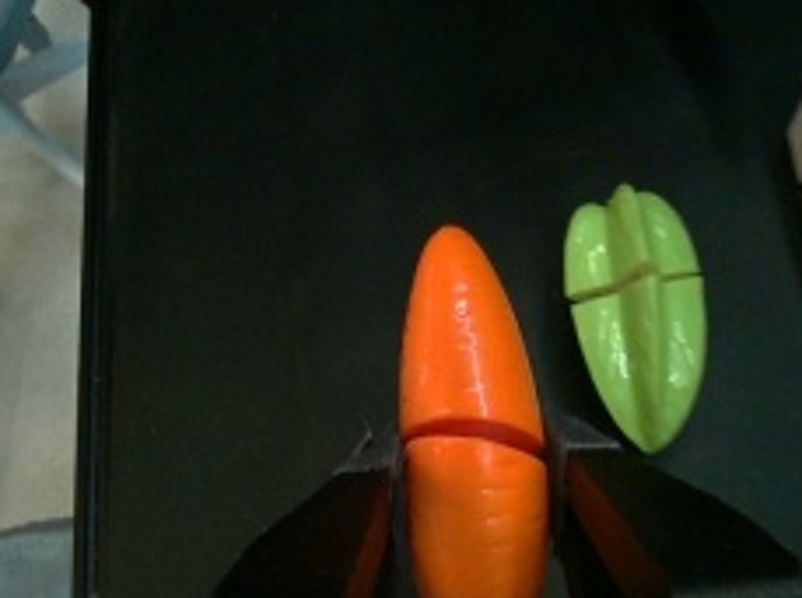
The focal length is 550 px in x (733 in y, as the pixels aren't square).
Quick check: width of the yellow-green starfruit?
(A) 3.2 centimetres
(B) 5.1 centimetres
(B) 5.1 centimetres
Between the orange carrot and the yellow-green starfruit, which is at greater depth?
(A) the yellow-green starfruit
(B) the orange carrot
(A) the yellow-green starfruit
